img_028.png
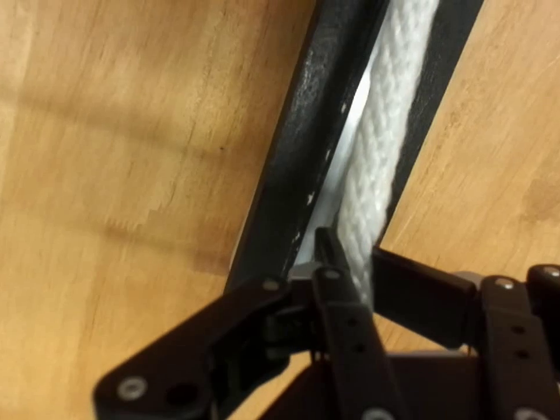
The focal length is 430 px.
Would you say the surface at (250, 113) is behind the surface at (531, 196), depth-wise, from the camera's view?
no
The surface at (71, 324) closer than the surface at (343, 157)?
no
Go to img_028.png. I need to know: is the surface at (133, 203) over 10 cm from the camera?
yes
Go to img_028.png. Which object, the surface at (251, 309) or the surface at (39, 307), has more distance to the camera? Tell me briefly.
The surface at (39, 307) is farther.
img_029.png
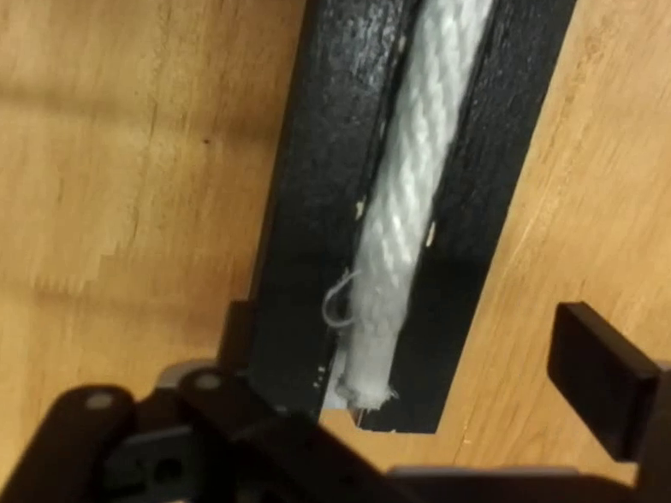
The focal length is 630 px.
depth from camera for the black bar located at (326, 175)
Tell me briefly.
I'd estimate 16.4 cm.
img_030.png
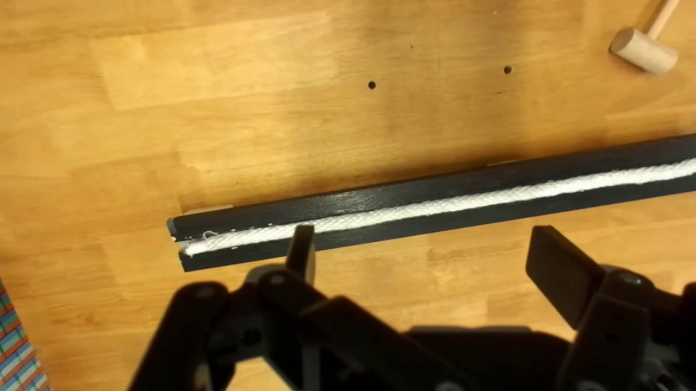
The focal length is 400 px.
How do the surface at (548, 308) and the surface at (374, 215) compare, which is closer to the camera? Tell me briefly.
I'd say the surface at (374, 215).
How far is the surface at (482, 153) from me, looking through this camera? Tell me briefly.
The surface at (482, 153) sits about 49.7 cm away.
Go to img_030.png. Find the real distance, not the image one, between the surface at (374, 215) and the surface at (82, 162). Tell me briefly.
I get 36.3 cm.
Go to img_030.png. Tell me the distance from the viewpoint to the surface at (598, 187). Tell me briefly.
It's 45.2 cm away.
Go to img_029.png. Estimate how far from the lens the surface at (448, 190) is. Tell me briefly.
17.2 cm.
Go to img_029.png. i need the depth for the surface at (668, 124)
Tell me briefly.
Looks like 24.8 cm.
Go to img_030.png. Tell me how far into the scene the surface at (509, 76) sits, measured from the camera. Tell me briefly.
Around 46.8 cm.
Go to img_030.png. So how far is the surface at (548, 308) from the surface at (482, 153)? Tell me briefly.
Looks like 25.1 cm.
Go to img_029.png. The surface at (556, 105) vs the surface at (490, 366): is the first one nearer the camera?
yes
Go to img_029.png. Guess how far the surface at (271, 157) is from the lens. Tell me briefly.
Close to 21.7 cm.
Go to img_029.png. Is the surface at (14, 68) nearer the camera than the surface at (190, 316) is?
yes
